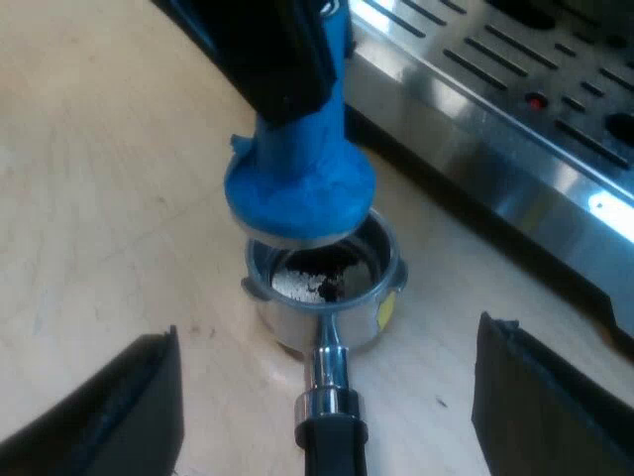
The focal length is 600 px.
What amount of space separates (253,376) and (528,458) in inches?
6.33

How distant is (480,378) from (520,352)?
19 millimetres

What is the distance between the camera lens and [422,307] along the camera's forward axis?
270 mm

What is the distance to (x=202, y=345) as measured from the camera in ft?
0.825

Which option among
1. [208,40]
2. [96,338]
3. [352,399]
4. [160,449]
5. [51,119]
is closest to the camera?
[160,449]

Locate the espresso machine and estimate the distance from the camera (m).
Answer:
[515, 129], 0.262 m

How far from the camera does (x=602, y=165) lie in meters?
0.251

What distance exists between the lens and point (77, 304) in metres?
0.260

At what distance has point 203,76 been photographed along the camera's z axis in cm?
35.9

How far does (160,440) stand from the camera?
102 mm

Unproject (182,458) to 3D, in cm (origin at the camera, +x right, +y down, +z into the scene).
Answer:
(-5.2, 7.7, 22.3)

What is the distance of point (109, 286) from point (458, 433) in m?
0.159

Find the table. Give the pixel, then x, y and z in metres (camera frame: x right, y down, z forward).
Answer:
(89, 149), at (-0.122, -0.052, 0.316)

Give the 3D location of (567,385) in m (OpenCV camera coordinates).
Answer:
(0.035, 0.020, 0.090)

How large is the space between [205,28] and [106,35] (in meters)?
0.262

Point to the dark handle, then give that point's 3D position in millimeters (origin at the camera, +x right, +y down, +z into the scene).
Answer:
(332, 446), at (2, 67, 205)

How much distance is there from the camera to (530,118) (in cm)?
26.5

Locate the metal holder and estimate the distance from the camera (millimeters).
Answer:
[287, 314], 222 millimeters

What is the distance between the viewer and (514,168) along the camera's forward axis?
0.257 metres

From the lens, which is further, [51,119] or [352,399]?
[51,119]

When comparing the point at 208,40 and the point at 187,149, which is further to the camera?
the point at 187,149
